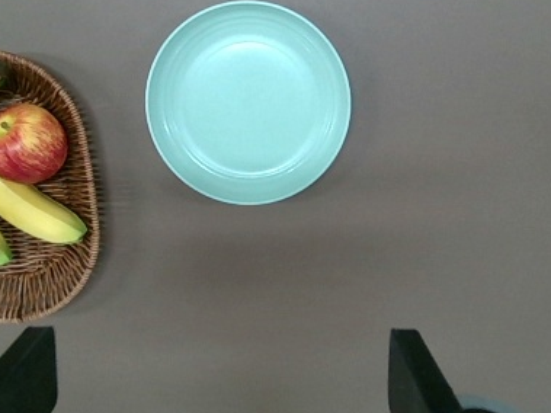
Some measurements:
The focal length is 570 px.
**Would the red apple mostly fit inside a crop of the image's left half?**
Yes.

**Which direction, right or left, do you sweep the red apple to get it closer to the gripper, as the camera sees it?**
Right.

